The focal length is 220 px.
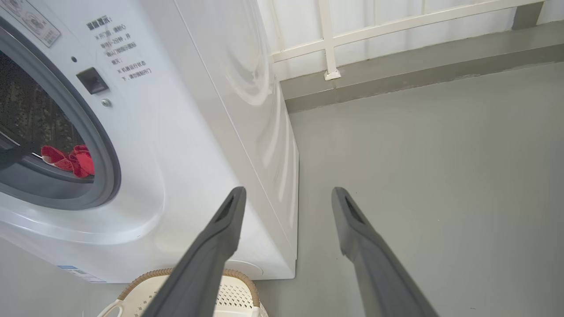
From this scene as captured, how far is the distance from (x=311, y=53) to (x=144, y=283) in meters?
1.02

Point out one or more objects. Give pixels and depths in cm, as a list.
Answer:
- white post (326, 35): 89.0 cm
- white horizontal rail (418, 23): 85.6 cm
- low grey kerb (418, 59): 89.7 cm

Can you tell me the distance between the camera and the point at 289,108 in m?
1.00

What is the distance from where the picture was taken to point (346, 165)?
0.68 m

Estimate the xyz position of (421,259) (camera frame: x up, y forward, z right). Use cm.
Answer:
(-20.2, 42.8, 28.5)

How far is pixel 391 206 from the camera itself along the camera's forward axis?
1.749 feet

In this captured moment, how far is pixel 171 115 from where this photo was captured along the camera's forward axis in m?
0.20

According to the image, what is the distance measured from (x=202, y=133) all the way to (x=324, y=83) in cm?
86.6

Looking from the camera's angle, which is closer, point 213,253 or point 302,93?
point 213,253

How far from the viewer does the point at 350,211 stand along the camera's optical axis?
8.3 cm

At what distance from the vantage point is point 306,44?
0.93 metres

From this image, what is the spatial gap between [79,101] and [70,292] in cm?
75.3

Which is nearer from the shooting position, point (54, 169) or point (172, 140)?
point (172, 140)

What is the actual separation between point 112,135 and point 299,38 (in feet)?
2.92

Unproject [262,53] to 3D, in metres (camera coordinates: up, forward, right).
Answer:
(0.228, 0.458, -0.040)

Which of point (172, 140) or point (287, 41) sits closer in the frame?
point (172, 140)

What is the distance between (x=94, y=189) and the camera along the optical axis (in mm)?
318

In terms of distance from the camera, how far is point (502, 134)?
1.914 ft
